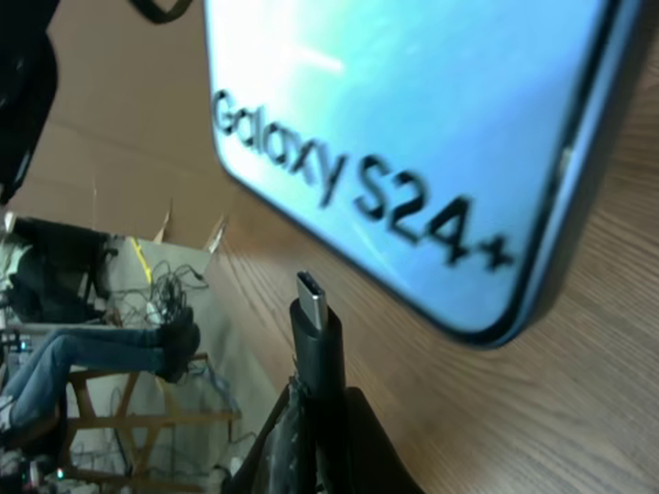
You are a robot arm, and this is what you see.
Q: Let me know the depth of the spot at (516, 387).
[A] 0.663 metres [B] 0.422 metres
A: [B]
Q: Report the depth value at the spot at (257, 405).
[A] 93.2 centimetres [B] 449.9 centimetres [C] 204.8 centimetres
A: [C]
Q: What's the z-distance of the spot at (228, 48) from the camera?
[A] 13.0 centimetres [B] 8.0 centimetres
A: [B]
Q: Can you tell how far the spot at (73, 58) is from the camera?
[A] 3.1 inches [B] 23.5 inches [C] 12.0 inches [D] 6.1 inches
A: [B]
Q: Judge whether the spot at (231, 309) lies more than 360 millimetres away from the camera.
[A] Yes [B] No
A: [A]
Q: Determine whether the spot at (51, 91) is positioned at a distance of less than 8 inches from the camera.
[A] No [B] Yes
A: [B]
